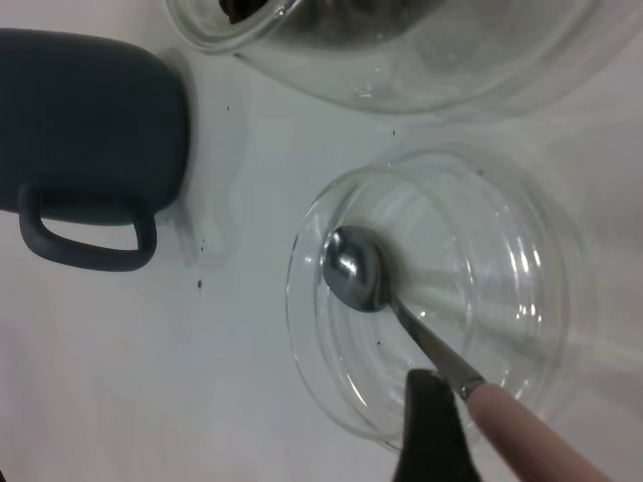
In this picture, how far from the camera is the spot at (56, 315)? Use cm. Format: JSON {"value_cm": 48.4}
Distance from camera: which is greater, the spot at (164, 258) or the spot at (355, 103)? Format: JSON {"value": "spot at (164, 258)"}
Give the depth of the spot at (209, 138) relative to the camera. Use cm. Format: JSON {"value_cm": 29.2}
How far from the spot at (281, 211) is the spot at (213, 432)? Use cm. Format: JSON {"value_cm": 11.3}
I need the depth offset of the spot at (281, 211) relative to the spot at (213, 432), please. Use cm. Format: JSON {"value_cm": -4.1}
